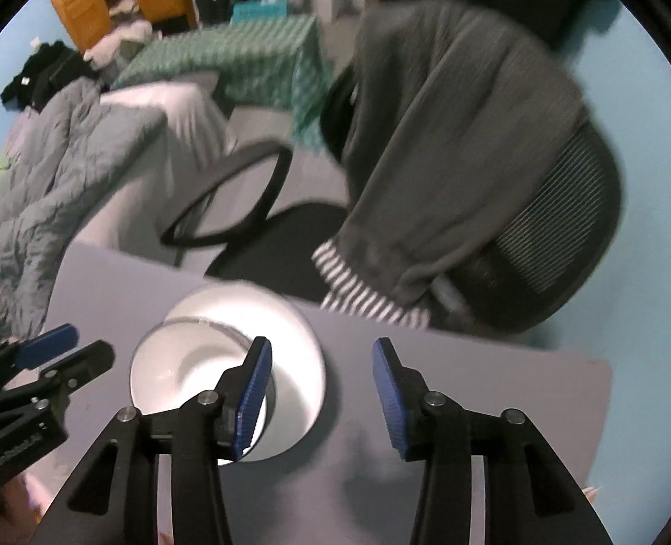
Question: How much distance separates the camera from the surface at column 466, row 278? Measure in millimeters.
Answer: 430mm

Question: Give me the depth of the surface at column 312, row 385. Measure in millimeters.
Answer: 238mm

Question: Q: distance between the surface at column 312, row 385 and the surface at column 466, row 278? Measure in millimeters.
Answer: 320mm

Question: Estimate the camera's range to the surface at column 559, row 221. Measure in millimeters.
Answer: 242mm

Question: How long would a straight line from the surface at column 559, row 221 to the surface at column 326, row 311 be? Measure in millimeters.
Answer: 291mm

Question: At what distance from the camera does the surface at column 133, row 246 appear? Measure in millimeters.
Answer: 697mm

Question: What depth would a depth sensor at the camera report for the surface at column 463, row 121? Measure in millimeters.
Answer: 263mm

